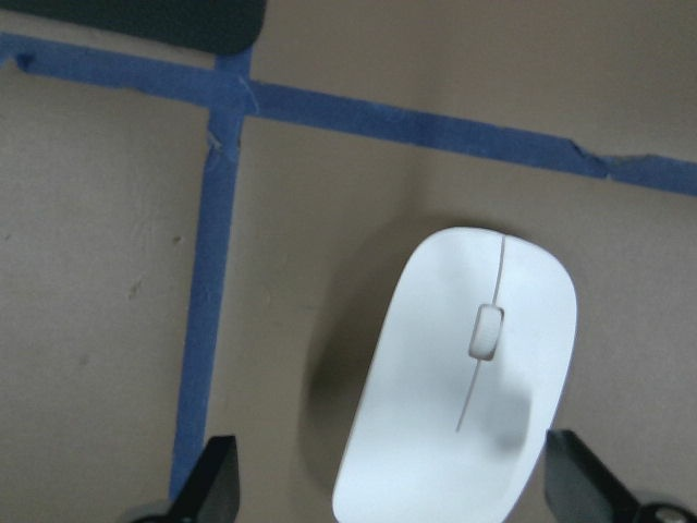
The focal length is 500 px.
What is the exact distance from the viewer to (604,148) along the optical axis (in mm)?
149

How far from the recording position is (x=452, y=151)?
5.86 inches

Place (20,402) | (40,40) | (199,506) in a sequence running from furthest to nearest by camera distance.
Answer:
(20,402), (40,40), (199,506)

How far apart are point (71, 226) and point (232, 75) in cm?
6.7

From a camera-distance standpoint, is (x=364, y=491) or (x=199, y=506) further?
(x=364, y=491)

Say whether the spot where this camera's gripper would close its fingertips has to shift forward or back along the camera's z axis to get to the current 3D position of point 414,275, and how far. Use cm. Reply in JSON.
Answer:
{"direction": "back", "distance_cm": 1.9}

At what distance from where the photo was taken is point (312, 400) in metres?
0.169

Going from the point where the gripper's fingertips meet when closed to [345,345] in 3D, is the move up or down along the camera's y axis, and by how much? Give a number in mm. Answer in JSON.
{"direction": "up", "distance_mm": 31}

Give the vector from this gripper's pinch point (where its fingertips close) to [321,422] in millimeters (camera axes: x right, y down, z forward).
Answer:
(-22, -4, 12)

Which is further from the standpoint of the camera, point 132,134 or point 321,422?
point 321,422

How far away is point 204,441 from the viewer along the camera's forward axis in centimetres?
17.2

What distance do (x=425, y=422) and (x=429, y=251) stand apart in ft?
0.163

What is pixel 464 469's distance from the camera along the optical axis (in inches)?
5.89

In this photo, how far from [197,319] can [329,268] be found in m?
0.046

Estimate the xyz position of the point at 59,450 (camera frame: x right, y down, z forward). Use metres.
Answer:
(-0.102, 0.066, 0.172)

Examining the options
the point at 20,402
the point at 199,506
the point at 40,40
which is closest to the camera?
the point at 199,506

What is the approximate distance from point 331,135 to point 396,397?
78 mm

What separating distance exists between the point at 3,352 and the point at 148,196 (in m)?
0.073

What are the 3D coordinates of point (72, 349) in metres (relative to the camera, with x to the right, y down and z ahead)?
(-0.092, 0.030, 0.163)

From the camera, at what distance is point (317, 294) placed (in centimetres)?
15.9

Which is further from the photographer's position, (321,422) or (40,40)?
(321,422)

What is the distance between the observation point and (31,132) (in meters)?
0.145

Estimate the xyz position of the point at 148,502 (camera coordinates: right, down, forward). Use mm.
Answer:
(-73, 87, 178)

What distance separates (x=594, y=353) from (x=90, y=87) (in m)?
0.175

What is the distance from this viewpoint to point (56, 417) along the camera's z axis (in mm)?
169

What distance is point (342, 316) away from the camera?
0.530ft

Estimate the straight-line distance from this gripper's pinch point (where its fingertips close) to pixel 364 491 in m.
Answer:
0.015
